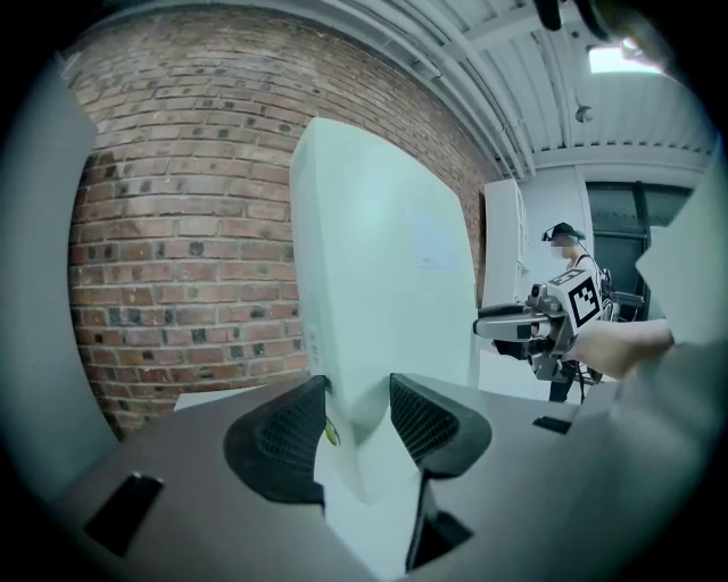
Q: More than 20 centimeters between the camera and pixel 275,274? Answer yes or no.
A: yes
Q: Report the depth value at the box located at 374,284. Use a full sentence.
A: In camera coordinates, the box located at 374,284 has a depth of 11.8 centimeters.
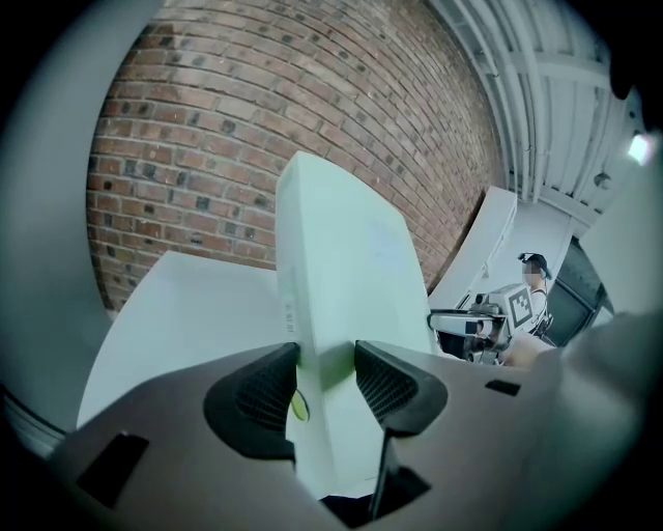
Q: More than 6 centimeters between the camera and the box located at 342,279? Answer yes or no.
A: yes
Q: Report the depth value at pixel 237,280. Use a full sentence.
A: In camera coordinates, pixel 237,280 has a depth of 43.3 centimeters.
